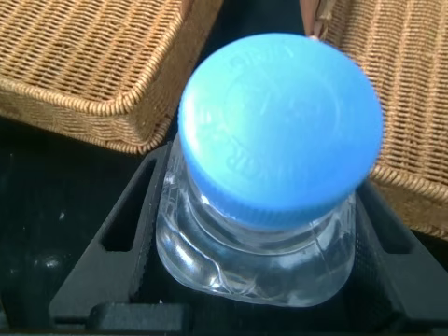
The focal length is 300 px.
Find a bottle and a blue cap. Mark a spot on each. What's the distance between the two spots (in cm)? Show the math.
Bottle: pixel (274, 152), depth ≈ 6.7 cm
Blue cap: pixel (281, 118), depth ≈ 7.0 cm
Gap in the image plane ≈ 0.8 cm
Depth gap = 7.0 - 6.7 = 0.3 cm
Distance = √(gap in the image plane² + depth gap²) = √(0.8² + 0.3²) = 0.9 cm
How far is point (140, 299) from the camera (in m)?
0.08
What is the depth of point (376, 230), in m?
0.10
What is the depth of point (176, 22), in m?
0.21
